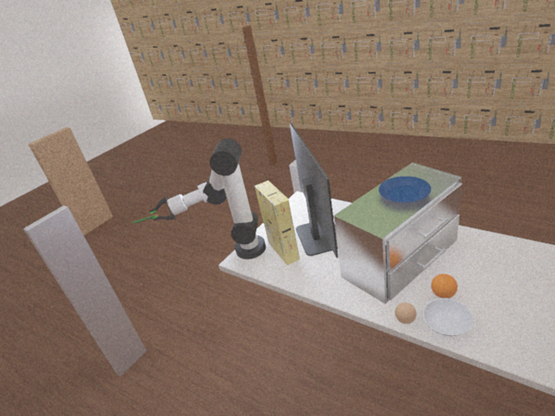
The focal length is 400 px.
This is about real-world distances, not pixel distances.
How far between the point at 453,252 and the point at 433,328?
0.390 m

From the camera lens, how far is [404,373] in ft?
6.761

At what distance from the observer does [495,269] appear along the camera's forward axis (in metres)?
1.389

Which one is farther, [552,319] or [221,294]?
[221,294]

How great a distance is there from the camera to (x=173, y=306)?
277.7 cm

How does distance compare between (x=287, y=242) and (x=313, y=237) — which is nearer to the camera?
(x=287, y=242)

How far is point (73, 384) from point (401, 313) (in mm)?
2068

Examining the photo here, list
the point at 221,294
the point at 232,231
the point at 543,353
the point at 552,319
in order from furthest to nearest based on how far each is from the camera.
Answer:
the point at 221,294
the point at 232,231
the point at 552,319
the point at 543,353

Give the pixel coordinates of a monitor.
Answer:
(315, 202)

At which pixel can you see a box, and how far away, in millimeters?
(277,222), 1487 millimeters

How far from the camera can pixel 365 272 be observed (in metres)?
1.353

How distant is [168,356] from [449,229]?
70.73 inches

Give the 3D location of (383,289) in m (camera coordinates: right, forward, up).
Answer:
(0.349, 1.316, -0.268)

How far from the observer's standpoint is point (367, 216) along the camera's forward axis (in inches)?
51.40

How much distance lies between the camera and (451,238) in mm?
1491

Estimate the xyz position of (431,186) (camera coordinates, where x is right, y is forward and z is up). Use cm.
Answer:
(53.7, 138.9, 7.6)

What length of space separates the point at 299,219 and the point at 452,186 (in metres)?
0.706

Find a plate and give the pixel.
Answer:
(405, 189)

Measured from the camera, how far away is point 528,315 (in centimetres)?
121.0

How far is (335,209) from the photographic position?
6.133ft

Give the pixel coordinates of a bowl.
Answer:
(448, 317)
